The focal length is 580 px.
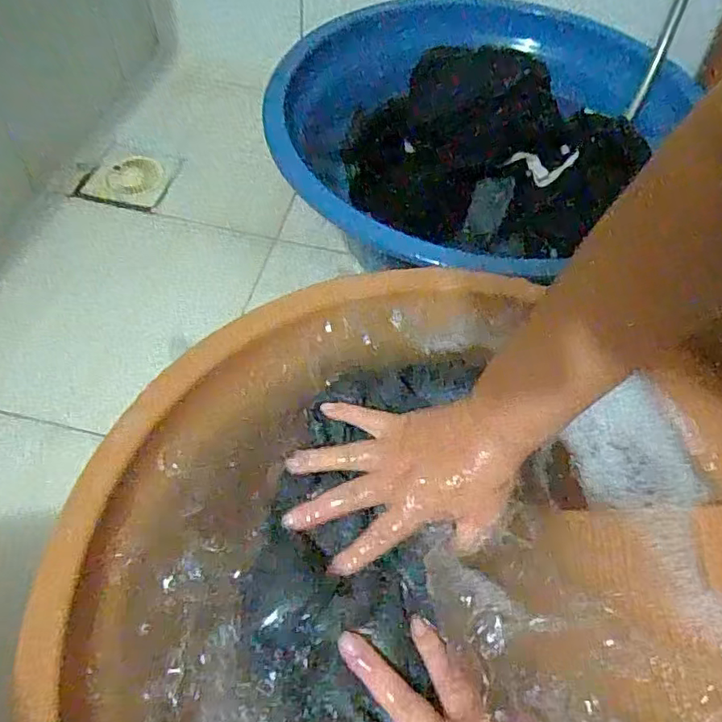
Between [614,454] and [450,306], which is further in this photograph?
[450,306]

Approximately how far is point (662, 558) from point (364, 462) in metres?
0.208

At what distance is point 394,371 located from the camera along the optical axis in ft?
1.518

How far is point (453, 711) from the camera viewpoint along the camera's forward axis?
1.070 feet

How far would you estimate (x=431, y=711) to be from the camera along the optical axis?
1.058ft

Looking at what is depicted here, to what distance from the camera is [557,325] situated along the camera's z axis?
1.524ft

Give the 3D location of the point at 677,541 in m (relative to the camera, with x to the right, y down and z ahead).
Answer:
(0.213, 0.122, 0.389)

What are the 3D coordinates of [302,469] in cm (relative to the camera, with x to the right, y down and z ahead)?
(-4.1, 7.6, 40.2)

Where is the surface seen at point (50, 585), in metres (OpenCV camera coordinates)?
(-0.189, 0.137, 0.352)

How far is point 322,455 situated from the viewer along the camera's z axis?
403 mm

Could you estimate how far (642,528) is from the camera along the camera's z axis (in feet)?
1.306

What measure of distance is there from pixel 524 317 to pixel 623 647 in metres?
0.242

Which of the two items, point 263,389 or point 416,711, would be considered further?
point 263,389

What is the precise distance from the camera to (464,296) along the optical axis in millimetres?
472

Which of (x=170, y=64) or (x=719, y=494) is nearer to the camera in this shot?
(x=719, y=494)

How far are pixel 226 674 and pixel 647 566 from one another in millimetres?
274

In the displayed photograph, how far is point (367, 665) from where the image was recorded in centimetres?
33.5

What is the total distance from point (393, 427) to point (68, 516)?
0.220 meters

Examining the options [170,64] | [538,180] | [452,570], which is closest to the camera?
[452,570]

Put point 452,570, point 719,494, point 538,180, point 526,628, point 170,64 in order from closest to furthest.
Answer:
point 526,628 < point 452,570 < point 719,494 < point 538,180 < point 170,64

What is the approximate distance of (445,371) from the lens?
466mm

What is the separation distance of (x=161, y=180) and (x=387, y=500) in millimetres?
578

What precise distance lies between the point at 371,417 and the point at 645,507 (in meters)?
0.203
